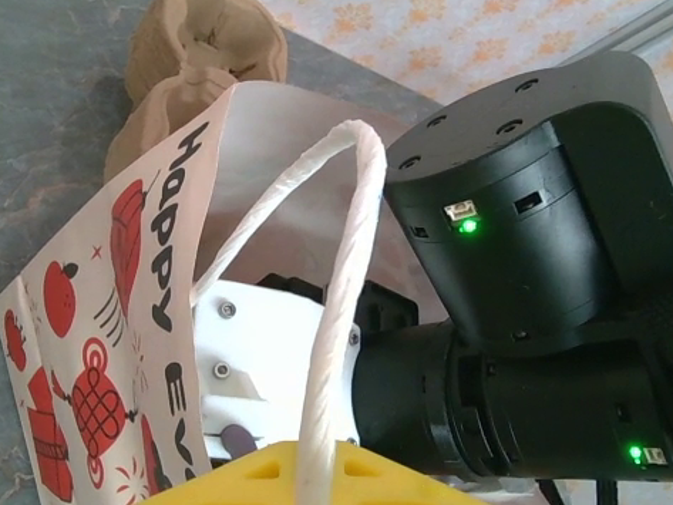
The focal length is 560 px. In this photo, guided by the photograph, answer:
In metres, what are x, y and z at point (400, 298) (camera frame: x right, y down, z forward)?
(0.029, 0.021, 0.262)

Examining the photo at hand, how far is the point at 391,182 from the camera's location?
144 mm

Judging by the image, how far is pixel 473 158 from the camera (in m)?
0.129

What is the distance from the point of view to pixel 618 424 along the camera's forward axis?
15.2 cm

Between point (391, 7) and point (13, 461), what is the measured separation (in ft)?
2.035

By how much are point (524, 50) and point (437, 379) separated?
0.749 m

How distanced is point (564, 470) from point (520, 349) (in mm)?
44

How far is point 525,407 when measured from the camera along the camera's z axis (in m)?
0.168

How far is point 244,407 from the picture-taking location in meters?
0.171

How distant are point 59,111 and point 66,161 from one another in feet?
0.138

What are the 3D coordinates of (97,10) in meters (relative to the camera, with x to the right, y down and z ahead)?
(-0.206, -0.209, 0.471)

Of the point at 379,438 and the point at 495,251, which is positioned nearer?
the point at 495,251

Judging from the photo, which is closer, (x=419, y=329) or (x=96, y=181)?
(x=419, y=329)

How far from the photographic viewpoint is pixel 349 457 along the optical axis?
0.083m

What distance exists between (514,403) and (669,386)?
0.041 m

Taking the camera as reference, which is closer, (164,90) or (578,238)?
(578,238)

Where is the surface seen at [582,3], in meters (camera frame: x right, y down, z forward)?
(0.318, -0.322, 0.743)

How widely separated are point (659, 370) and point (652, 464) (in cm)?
2.7

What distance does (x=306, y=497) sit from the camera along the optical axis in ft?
0.226

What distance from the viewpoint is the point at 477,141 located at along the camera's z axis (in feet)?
0.448

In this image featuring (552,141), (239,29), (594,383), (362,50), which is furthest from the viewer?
(362,50)

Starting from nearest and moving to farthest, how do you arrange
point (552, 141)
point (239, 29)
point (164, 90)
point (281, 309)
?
point (552, 141) → point (281, 309) → point (164, 90) → point (239, 29)

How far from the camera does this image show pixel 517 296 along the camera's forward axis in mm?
145
